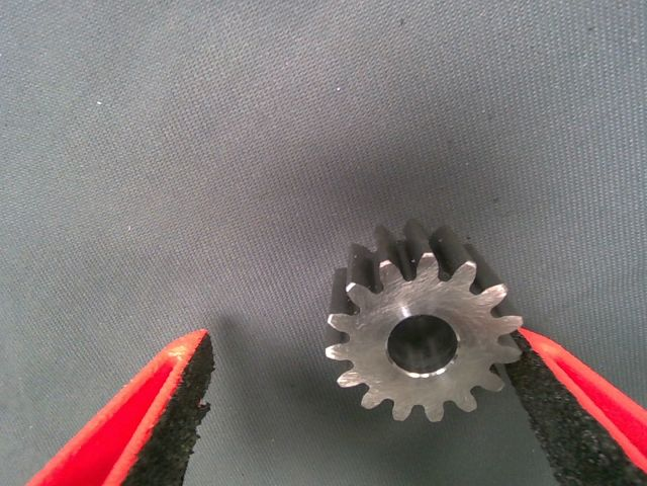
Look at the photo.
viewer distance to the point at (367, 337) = 3.3 inches
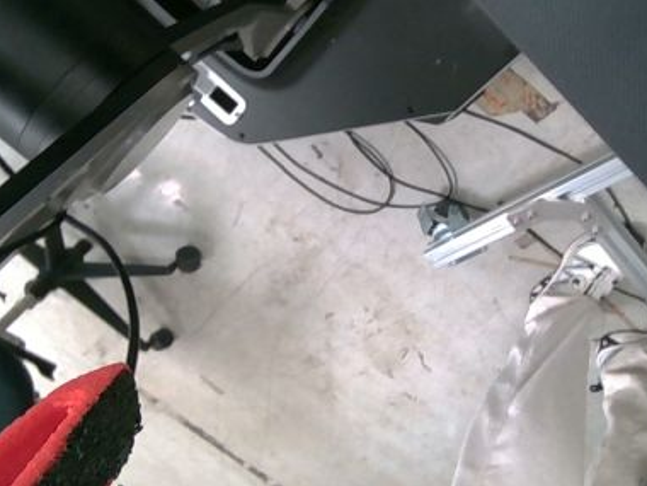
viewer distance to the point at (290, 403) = 87.5 inches
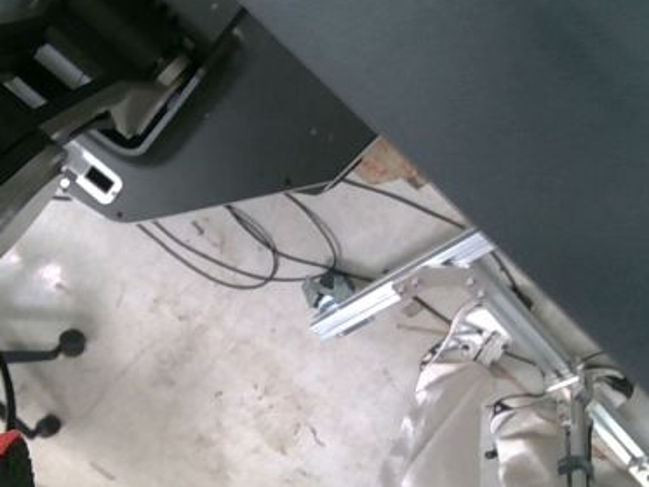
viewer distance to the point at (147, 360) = 70.5 inches
